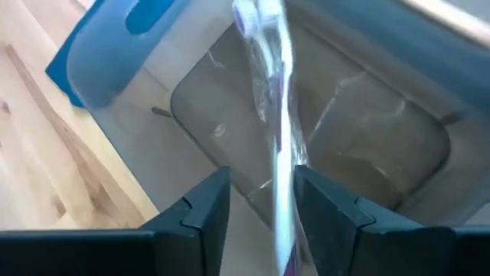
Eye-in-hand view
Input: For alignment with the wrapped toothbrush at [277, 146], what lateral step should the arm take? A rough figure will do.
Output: Right: 1 cm.
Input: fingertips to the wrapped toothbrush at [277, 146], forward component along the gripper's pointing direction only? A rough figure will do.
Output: 4 cm.
